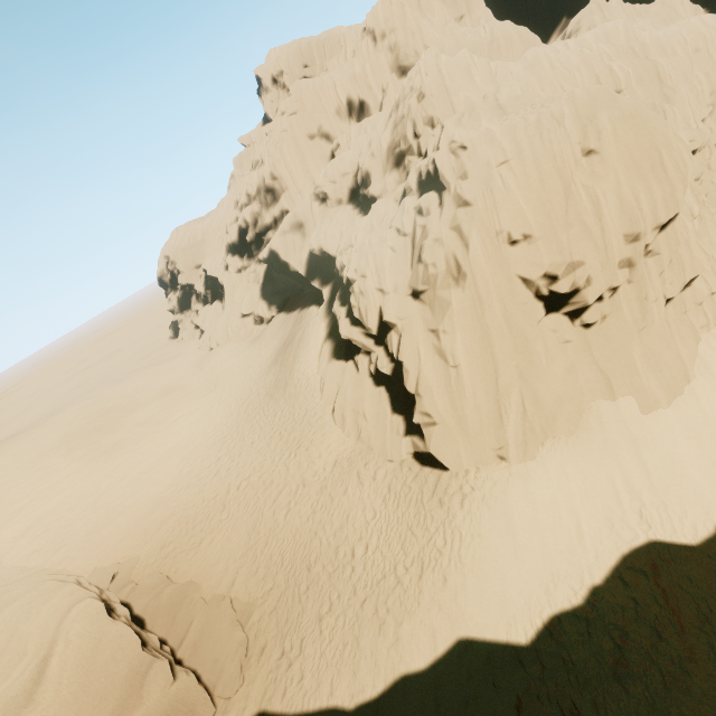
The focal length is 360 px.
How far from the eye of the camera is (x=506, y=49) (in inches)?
1267

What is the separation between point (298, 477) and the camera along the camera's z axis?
16062mm

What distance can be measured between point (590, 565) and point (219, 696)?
1115 centimetres

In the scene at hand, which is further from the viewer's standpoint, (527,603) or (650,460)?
(650,460)

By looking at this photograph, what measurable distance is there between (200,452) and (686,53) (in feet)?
139

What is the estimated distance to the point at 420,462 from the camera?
13266 mm

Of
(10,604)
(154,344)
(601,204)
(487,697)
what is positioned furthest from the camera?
(154,344)

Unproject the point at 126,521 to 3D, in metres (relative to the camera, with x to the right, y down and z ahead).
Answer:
(-11.24, 7.98, 17.42)

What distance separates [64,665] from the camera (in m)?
8.92

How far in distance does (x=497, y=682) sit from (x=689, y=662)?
3.91m

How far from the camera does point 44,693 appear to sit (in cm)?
858

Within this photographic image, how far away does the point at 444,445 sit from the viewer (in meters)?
12.3

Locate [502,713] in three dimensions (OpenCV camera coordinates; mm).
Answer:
(3201, 7848, 7910)

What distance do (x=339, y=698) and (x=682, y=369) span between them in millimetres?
14828

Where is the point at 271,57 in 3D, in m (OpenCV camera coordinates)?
(-11.31, -39.20, 46.72)

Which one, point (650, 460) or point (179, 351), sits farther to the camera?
point (179, 351)

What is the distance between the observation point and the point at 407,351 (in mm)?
14719

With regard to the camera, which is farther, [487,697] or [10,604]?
[10,604]

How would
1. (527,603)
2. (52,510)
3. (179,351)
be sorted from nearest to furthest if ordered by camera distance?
(527,603)
(52,510)
(179,351)

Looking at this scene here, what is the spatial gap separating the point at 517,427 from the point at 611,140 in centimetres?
1086

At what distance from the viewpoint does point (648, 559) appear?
30.0 ft

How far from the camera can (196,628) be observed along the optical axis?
12219mm

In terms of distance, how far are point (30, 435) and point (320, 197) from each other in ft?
103
